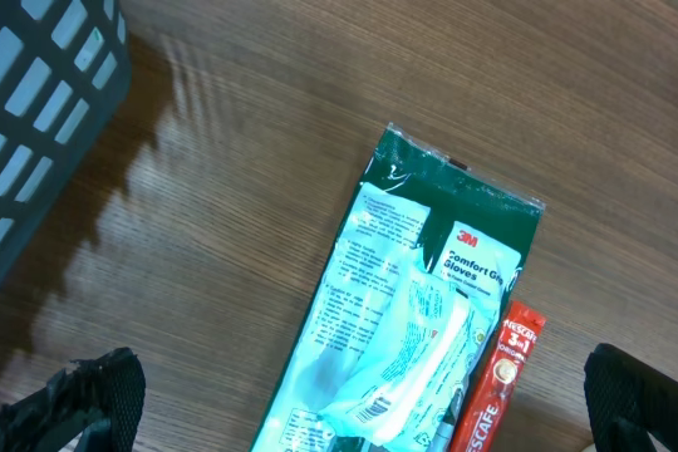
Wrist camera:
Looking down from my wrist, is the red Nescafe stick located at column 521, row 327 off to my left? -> no
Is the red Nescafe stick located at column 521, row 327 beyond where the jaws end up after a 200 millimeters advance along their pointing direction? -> no
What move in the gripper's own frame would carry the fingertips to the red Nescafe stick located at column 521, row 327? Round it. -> right: 11 centimeters, down: 13 centimeters, forward: 17 centimeters
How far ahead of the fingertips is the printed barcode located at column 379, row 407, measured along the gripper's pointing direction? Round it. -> 10 centimeters
